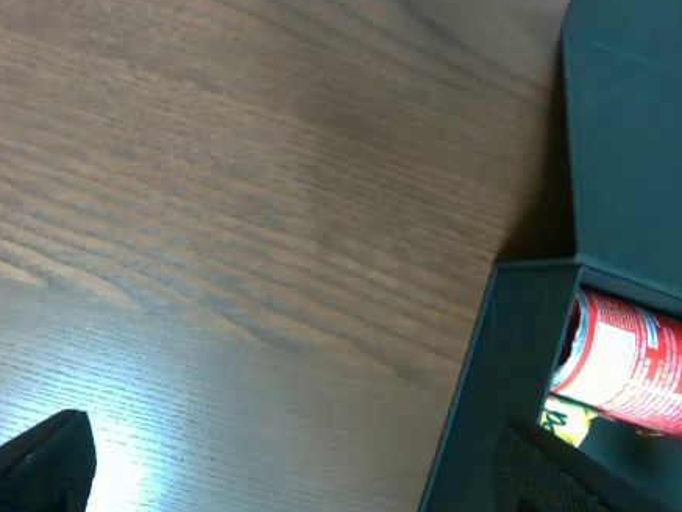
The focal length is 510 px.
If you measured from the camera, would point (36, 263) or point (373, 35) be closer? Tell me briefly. Out of point (36, 263) and point (373, 35), closest to the camera is point (36, 263).
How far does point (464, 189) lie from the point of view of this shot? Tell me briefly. The camera is separated from point (464, 189) by 339 mm.
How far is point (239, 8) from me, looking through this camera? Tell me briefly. Point (239, 8) is at a depth of 313 mm.
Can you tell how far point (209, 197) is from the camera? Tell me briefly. Seen from the camera, point (209, 197) lies at a depth of 305 mm.
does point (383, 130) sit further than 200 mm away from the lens yes
